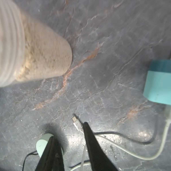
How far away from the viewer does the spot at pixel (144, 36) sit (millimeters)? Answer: 166mm
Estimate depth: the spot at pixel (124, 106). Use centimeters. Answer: 16.8cm
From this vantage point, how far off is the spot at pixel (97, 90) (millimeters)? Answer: 173mm
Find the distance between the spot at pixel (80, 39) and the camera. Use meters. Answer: 0.176m
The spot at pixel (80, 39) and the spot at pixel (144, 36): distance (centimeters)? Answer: 10.1cm
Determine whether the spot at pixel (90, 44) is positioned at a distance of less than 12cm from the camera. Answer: no
